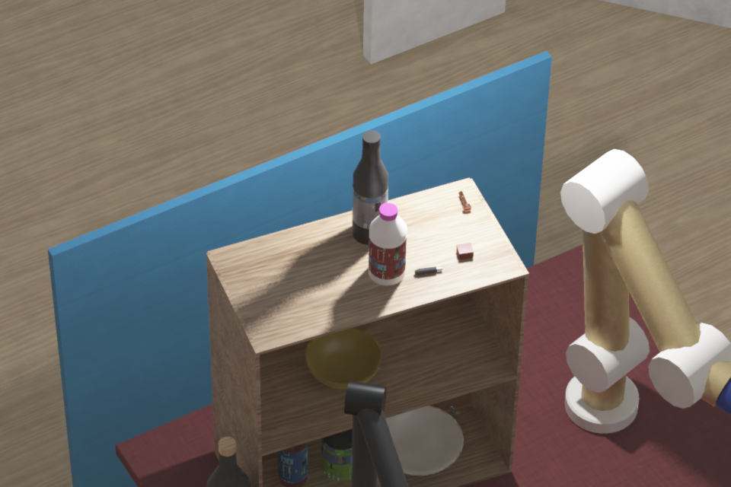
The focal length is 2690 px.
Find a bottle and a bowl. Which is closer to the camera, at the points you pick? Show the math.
Bottle: pixel (387, 246), depth ≈ 447.8 cm
Bowl: pixel (426, 440), depth ≈ 499.9 cm
Compare the depths: 447.8 < 499.9
Closer to the camera: bottle
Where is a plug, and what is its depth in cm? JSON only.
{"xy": [427, 270], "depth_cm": 455.9}
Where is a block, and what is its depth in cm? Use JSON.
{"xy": [464, 251], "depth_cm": 458.3}
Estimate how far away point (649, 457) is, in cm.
499.1
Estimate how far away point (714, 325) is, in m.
6.190
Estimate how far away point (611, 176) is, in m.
4.656
